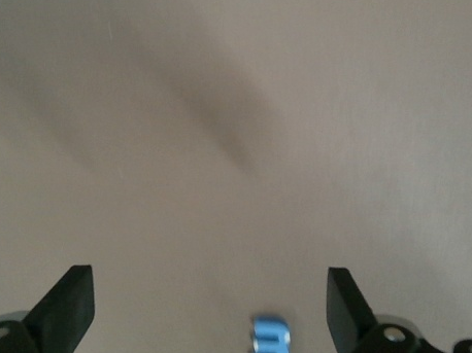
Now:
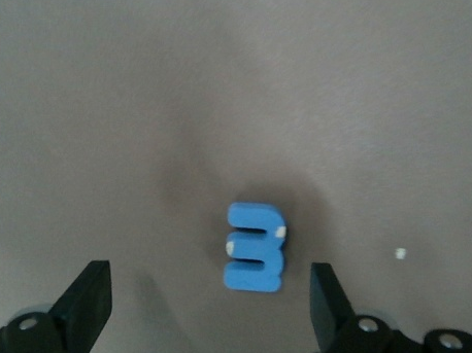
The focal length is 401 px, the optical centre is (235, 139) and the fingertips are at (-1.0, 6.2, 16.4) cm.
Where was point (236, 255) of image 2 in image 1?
out of view
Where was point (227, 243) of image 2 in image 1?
[254, 346]
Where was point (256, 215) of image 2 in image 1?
[271, 328]
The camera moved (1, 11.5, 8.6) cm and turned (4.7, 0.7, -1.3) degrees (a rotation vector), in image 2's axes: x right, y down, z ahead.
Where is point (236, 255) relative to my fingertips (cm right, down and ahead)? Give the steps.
In image 1: out of view, so can't triangulate
Depth by eye: about 16.3 cm
Right of the camera = (x - centre x) * depth / focal length = (236 - 235) * 16.3 / 401 = 0.0 cm
Down from the camera = (y - centre y) * depth / focal length = (255 - 139) * 16.3 / 401 = 4.7 cm
From the fingertips = (right, down, depth) - fingertips = (0.0, 4.7, 16.3) - (-1.0, 6.2, 16.4) = (1.0, -1.5, -0.1) cm
Would the fingertips close on that exact spot? maybe
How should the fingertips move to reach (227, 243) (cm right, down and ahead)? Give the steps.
In image 1: (254, 346)
Lens distortion: small
Corrected for the turn = (254, 346) rotated by (-4.7, -0.7, 1.3) degrees = (245, 390)
Shift in y = 390 - 243 = 147 px
Pixels from centre = 390 - 139 = 251 px
Depth = (focal length * move down - pixels from centre * move ahead) / shift = (401 * 11.5 - 251 * 8.6) / 147 = (4611.5 - 2158.6) / 147 = 2452.9 / 147 = 16.7 cm
Right of the camera = (x - centre x) * depth / focal length = (227 - 235) * 16.7 / 401 = -0.3 cm
Down from the camera = (y - centre y) * depth / focal length = (243 - 139) * 16.7 / 401 = 4.3 cm
From the fingertips = (right, down, depth) - fingertips = (-0.3, 4.3, 16.7) - (-1.0, 6.2, 16.4) = (0.7, -1.9, 0.3) cm
Would the fingertips close on that exact spot? no
